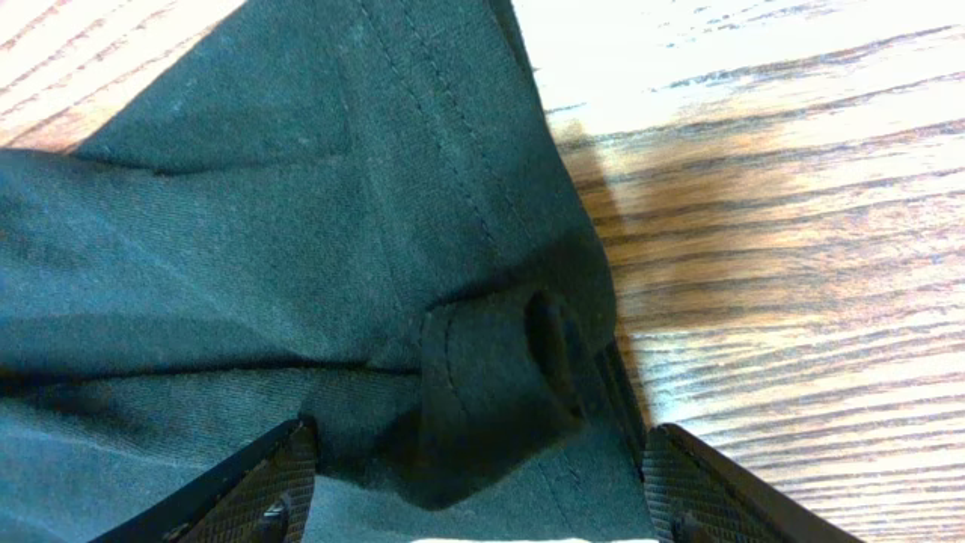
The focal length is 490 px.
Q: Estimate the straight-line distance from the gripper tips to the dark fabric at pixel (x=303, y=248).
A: 6.5 cm
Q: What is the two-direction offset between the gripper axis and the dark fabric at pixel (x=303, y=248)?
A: 4.4 cm to the left; 2.5 cm up
